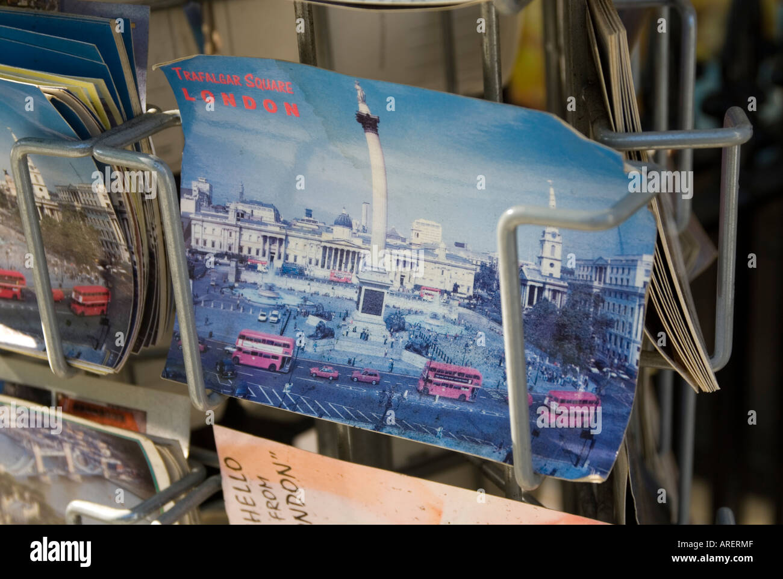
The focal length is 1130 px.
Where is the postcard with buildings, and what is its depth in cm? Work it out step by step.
Position in the image: (406, 260)
Edges: (187, 154), (633, 373)
Span in pixels = sqrt((633 - 187)**2 + (373 - 154)**2) = 497 px
Actual span ~ 14.6 cm
Depth = focal length * actual span / span in pixels = 1130 * 14.6 / 497 = 33.2 cm
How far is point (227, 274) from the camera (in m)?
0.355
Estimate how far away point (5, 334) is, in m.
0.385
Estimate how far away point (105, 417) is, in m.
0.399
